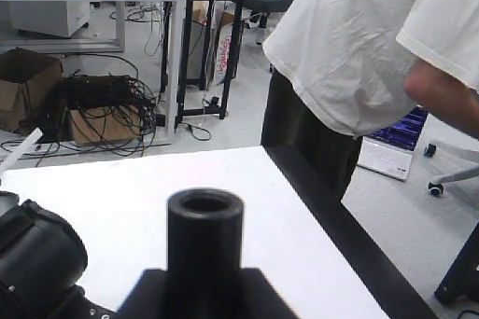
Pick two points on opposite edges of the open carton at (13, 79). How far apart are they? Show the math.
Physical span ≈ 41.3 cm
Edge pixels: (0, 129), (22, 49)
Apparent span = sqrt((22 - 0)^2 + (129 - 49)^2) = 83 px
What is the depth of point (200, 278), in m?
0.105
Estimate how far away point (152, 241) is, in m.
0.704
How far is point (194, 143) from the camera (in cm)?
221.5
